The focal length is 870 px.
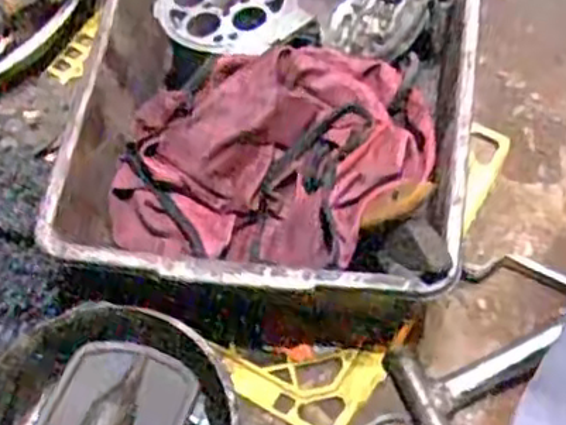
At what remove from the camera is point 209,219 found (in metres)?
0.723

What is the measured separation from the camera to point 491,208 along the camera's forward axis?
75.5 centimetres

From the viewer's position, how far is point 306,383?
689mm

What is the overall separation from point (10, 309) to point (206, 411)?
20.1cm

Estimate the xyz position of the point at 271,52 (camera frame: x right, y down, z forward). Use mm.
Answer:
(-9, -125, 689)

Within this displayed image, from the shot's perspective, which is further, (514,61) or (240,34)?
(514,61)

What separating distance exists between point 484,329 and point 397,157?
0.554 feet

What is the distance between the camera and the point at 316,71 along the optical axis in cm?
71.2

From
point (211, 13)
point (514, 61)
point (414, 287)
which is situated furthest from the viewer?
point (514, 61)

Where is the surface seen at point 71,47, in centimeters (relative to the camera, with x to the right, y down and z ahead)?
(-20.7, -16.2, 86.7)

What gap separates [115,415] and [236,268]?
0.310 metres

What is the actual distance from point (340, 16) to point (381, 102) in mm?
153

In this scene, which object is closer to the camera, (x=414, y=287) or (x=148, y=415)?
(x=414, y=287)

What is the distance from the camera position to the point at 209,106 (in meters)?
0.707

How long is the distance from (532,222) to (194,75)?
31.5 centimetres

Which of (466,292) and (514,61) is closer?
(466,292)

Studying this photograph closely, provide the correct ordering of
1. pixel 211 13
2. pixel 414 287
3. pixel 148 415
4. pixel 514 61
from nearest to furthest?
pixel 414 287 → pixel 148 415 → pixel 211 13 → pixel 514 61

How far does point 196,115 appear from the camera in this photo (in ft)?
2.331

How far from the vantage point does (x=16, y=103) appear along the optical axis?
2.800 ft

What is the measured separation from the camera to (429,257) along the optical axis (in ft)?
2.024

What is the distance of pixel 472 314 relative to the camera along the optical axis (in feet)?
2.336

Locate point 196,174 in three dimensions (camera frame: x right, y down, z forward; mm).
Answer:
(-71, -31, 720)

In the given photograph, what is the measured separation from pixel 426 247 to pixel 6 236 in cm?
37.6
